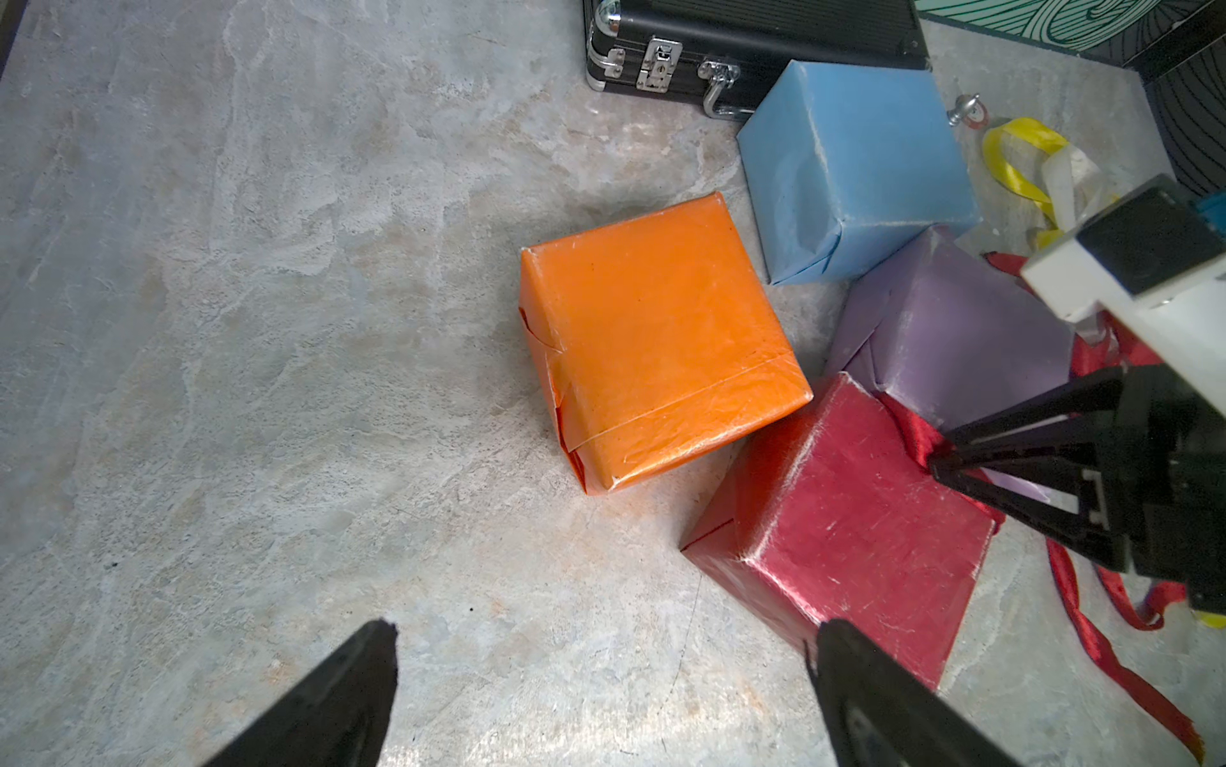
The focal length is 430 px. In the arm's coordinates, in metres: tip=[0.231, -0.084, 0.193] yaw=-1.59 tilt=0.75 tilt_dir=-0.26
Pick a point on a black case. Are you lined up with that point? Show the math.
Black case: at (738, 41)
Where the gripper would land if it went straight down: (541, 555)
Offset right in the image ≈ 0.133 m
Offset up in the image ≈ 0.350 m
Image right, in the arm's axes = (cos(yaw), sin(yaw)) = (cos(-1.59), sin(-1.59)) = (-0.019, -1.000)
Image up, in the arm's axes = (-sin(yaw), cos(yaw)) = (1.000, -0.019)
Move = offset right × image right + offset up × image up = 0.133 × (-0.019, -1.000) + 0.350 × (1.000, -0.019) = (0.347, -0.140) m
Target = tip + move = (0.231, -0.084) + (0.347, -0.140) = (0.578, -0.224) m
Length of the move = √(0.347² + (-0.140)²) = 0.374 m
Lined up (within 0.02 m)? 0.374 ≥ 0.02, so no
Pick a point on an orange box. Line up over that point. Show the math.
Orange box: at (661, 353)
Where the gripper would land if it went straight down: (541, 555)
Offset right in the image ≈ 0.056 m
Offset up in the image ≈ 0.103 m
Image right, in the arm's axes = (cos(yaw), sin(yaw)) = (cos(-1.59), sin(-1.59)) = (-0.019, -1.000)
Image up, in the arm's axes = (-sin(yaw), cos(yaw)) = (1.000, -0.019)
Move = offset right × image right + offset up × image up = 0.056 × (-0.019, -1.000) + 0.103 × (1.000, -0.019) = (0.102, -0.058) m
Target = tip + move = (0.231, -0.084) + (0.102, -0.058) = (0.333, -0.142) m
Length of the move = √(0.102² + (-0.058)²) = 0.117 m
Lined up to begin with (within 0.02 m)? 0.117 ≥ 0.02, so no
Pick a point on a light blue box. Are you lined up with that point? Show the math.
Light blue box: at (853, 161)
Where the gripper would land if it went straight down: (541, 555)
Offset right in the image ≈ 0.202 m
Offset up in the image ≈ 0.246 m
Image right, in the arm's axes = (cos(yaw), sin(yaw)) = (cos(-1.59), sin(-1.59)) = (-0.019, -1.000)
Image up, in the arm's axes = (-sin(yaw), cos(yaw)) = (1.000, -0.019)
Move = offset right × image right + offset up × image up = 0.202 × (-0.019, -1.000) + 0.246 × (1.000, -0.019) = (0.242, -0.207) m
Target = tip + move = (0.231, -0.084) + (0.242, -0.207) = (0.473, -0.291) m
Length of the move = √(0.242² + (-0.207)²) = 0.318 m
Lined up (within 0.02 m)? 0.318 ≥ 0.02, so no
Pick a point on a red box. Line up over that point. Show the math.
Red box: at (827, 534)
Where the gripper would land if it went straight down: (541, 555)
Offset right in the image ≈ 0.151 m
Offset up in the image ≈ 0.014 m
Image right, in the arm's axes = (cos(yaw), sin(yaw)) = (cos(-1.59), sin(-1.59)) = (-0.019, -1.000)
Image up, in the arm's axes = (-sin(yaw), cos(yaw)) = (1.000, -0.019)
Move = offset right × image right + offset up × image up = 0.151 × (-0.019, -1.000) + 0.014 × (1.000, -0.019) = (0.011, -0.151) m
Target = tip + move = (0.231, -0.084) + (0.011, -0.151) = (0.242, -0.235) m
Length of the move = √(0.011² + (-0.151)²) = 0.151 m
Lined up to begin with (within 0.02 m)? 0.151 ≥ 0.02, so no
